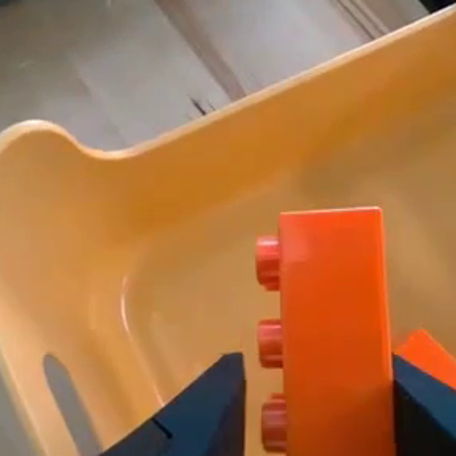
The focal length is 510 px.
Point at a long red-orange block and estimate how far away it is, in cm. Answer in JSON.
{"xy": [334, 372], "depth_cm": 8.8}
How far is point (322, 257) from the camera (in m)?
0.090
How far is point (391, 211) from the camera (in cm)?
20.1
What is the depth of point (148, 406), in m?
0.172
